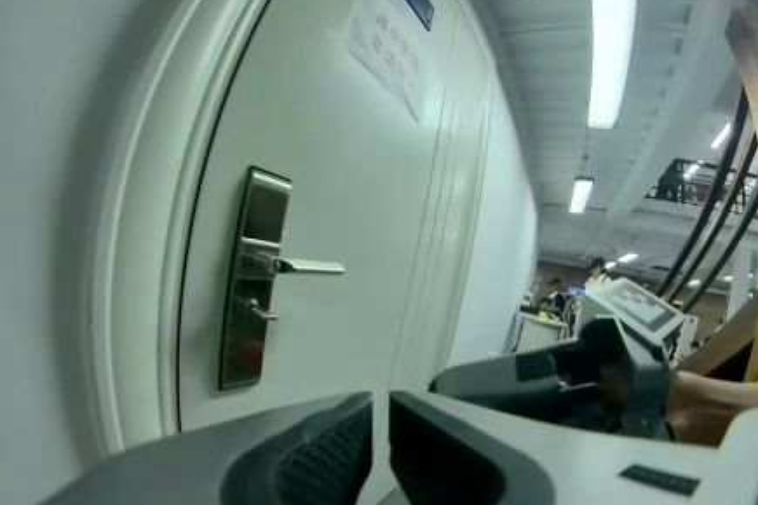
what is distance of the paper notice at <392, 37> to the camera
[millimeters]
479 millimeters.
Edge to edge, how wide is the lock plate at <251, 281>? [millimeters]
61 millimeters.
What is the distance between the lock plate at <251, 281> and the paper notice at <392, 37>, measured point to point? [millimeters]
591 millimeters.
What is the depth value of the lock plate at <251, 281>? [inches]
13.6 inches.
